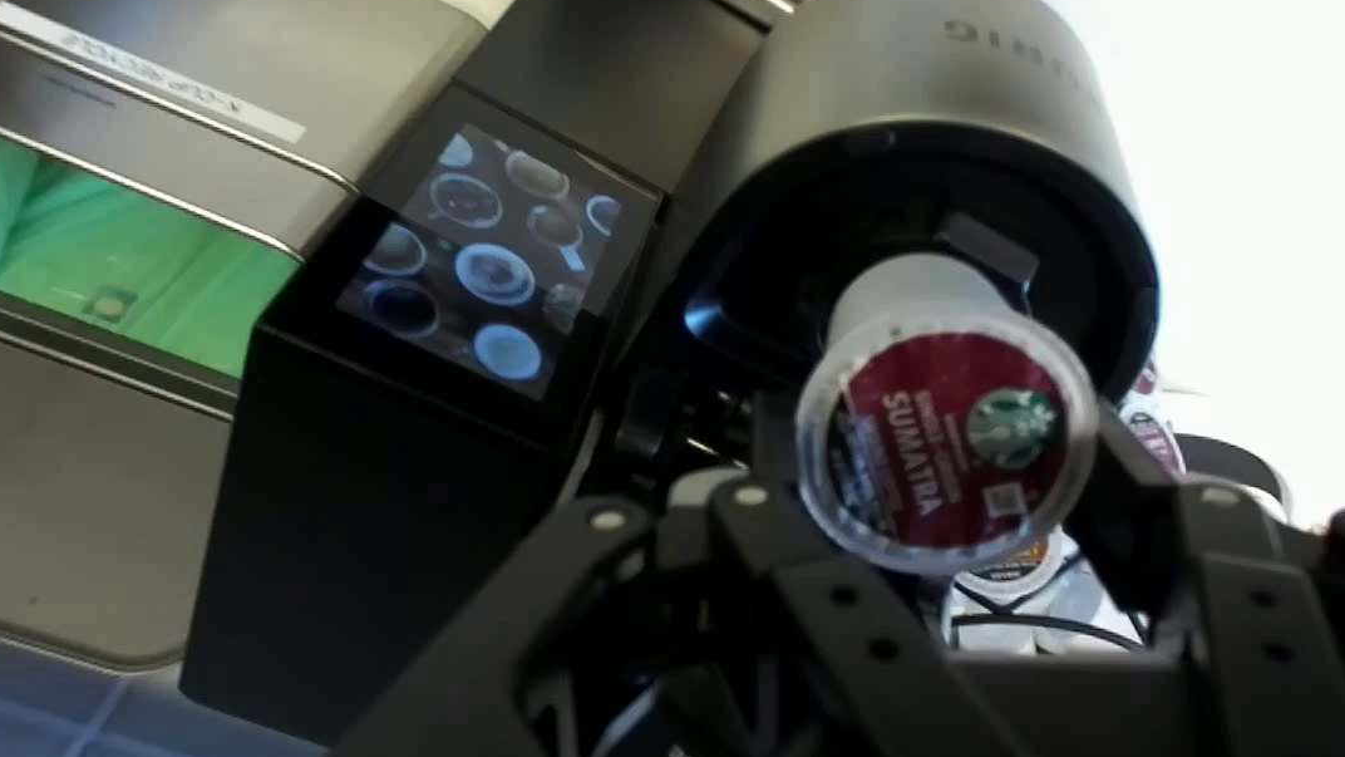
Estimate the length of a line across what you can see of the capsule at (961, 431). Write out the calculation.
Real size: about 4.7 cm
Opposite edges: (813, 369), (1085, 484)
Size in the image = sqrt((1085 - 813)^2 + (484 - 369)^2) = 295 px
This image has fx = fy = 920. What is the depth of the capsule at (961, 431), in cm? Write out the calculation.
Distance = focal length * real size / size in the image = 920 * 4.7 / 295 = 14.7 cm
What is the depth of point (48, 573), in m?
0.366
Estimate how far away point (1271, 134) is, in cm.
49.3
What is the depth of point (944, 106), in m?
0.199
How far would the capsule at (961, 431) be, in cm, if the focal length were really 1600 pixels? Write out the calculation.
Distance = focal length * real size / size in the image = 1600 * 4.7 / 295 = 25.5 cm
